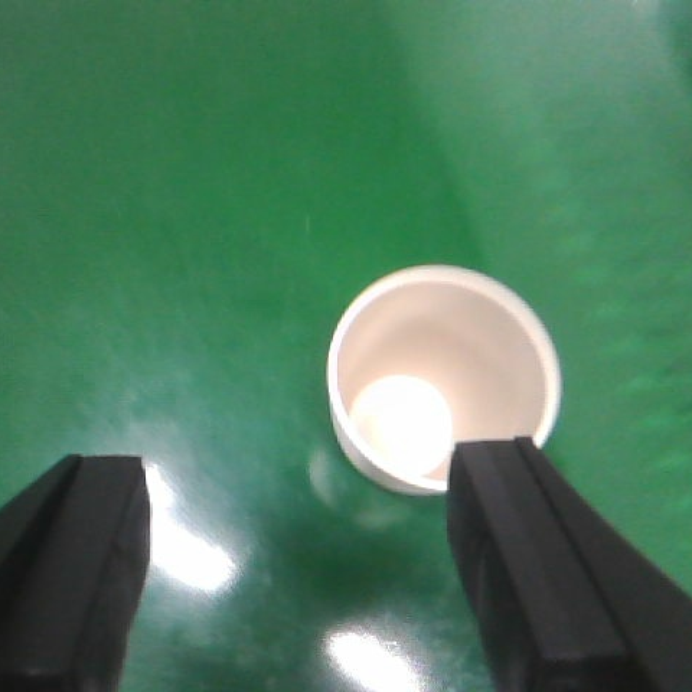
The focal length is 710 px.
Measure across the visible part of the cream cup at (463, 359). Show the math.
Real size ≈ 8.4 cm
Edge pixels: (333, 425), (539, 322)
Apparent size = √((539 − 333)² + (425 − 322)²) = 230 px
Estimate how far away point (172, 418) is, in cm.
35.2
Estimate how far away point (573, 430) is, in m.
0.348
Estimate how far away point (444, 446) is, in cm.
33.9
